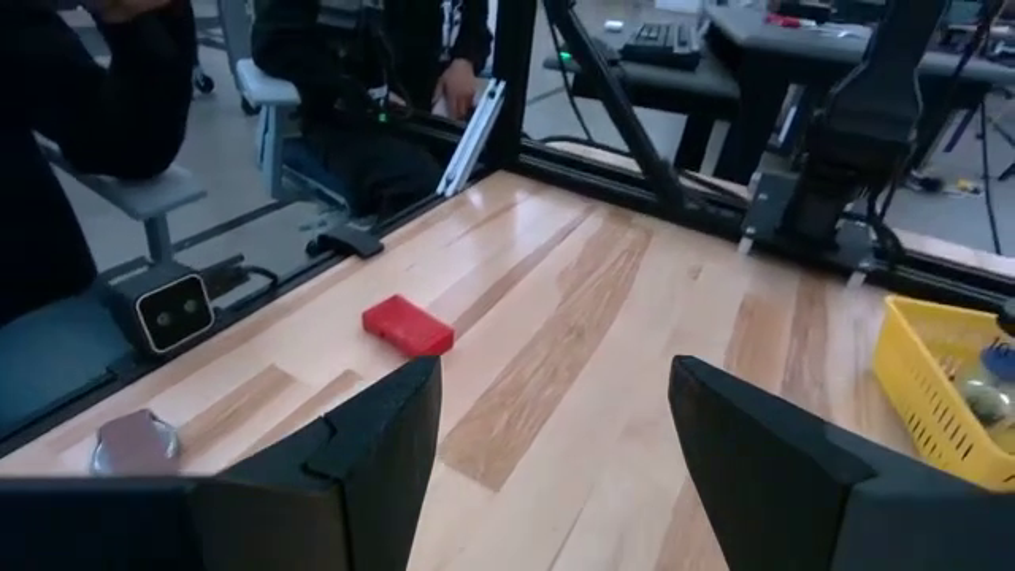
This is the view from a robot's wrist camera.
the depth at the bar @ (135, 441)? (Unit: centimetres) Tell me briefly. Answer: The bar @ (135, 441) sits 26.7 cm from the camera.
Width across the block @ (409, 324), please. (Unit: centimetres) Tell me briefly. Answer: Side to side, the width of the block @ (409, 324) is about 3.6 cm.
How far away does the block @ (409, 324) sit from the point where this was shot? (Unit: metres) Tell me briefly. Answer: Measured from the camera, the block @ (409, 324) is 0.371 m away.
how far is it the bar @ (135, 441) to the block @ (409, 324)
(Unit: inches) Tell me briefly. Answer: The distance of the bar @ (135, 441) from the block @ (409, 324) is about 6.7 in.
